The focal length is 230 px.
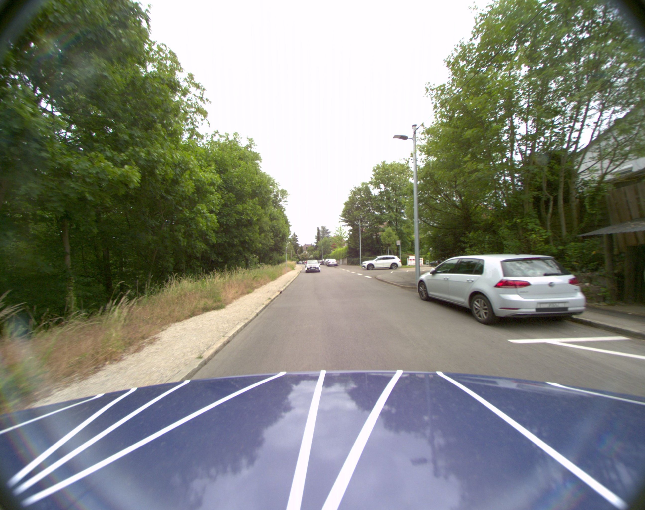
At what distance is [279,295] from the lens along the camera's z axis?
9.89m

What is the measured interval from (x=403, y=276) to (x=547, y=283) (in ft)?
39.1

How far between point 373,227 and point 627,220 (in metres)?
32.6

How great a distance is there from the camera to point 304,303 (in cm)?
834

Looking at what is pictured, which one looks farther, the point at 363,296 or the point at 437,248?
the point at 437,248

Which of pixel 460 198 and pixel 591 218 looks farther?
pixel 460 198

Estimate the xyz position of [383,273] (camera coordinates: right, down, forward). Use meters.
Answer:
(5.70, 1.48, 21.47)

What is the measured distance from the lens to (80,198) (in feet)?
14.7

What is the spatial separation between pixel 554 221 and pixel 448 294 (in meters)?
5.97

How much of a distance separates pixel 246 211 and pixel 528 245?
49.1 feet

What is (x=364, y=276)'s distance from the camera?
740 inches

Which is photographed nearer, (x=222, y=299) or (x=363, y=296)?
(x=222, y=299)

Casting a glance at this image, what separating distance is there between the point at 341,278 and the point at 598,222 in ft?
42.9

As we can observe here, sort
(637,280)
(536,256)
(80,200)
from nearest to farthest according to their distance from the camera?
1. (80,200)
2. (637,280)
3. (536,256)

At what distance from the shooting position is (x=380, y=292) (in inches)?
400

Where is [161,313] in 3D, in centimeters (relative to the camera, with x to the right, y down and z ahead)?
(-464, 159, 647)

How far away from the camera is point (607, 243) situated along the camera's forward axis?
580 cm

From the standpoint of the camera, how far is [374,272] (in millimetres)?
23657

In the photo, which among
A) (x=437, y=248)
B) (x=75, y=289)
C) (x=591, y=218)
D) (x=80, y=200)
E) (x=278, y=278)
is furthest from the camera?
(x=278, y=278)

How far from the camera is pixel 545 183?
26.4 feet

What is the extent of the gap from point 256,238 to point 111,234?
27.3 ft

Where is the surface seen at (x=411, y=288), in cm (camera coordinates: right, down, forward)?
(390, 139, 1001)

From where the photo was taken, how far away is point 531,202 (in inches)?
301
